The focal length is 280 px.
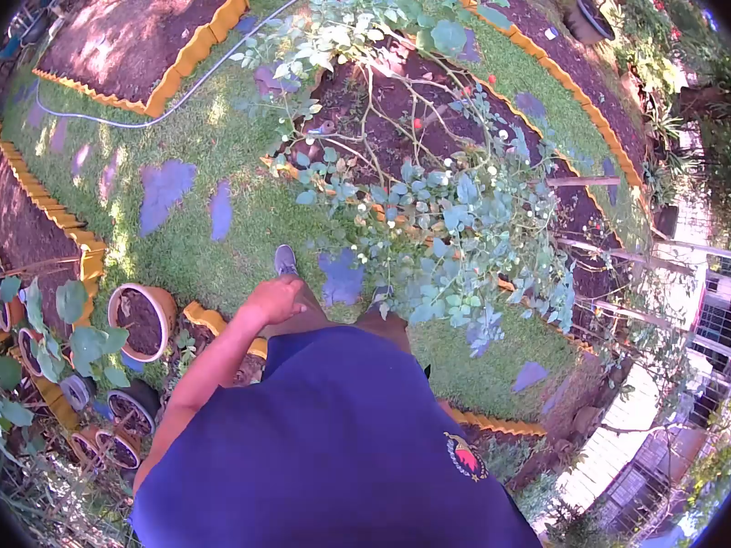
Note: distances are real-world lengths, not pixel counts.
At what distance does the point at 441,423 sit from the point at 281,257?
46.12 inches

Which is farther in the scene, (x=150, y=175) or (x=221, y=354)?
(x=150, y=175)

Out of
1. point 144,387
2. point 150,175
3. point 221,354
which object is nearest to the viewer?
point 221,354

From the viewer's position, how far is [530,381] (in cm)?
186.4

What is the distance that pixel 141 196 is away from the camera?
1139 mm

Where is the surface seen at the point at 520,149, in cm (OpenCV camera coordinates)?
(55.4, -44.1, 81.4)

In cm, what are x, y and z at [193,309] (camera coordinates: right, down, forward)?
(-86.2, 18.1, 121.0)

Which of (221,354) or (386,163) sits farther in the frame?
(386,163)

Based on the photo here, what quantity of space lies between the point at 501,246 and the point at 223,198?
4.150 feet

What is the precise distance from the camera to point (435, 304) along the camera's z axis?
1.617ft

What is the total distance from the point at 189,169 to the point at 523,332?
2347 millimetres

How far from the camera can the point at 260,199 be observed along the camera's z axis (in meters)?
1.29

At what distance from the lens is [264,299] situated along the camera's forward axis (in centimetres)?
45.7

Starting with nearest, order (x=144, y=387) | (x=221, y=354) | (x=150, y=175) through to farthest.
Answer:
(x=221, y=354) < (x=150, y=175) < (x=144, y=387)

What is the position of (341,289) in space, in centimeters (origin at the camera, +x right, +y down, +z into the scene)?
(-12.2, 7.8, 140.5)

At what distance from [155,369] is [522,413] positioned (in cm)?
279.0

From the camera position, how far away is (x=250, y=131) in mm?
1244

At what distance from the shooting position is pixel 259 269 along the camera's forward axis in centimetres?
134.2

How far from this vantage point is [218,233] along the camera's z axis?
4.192 feet

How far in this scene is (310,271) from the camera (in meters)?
1.37

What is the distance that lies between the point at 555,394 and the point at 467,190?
2605mm

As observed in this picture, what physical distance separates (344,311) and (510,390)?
150.1 cm
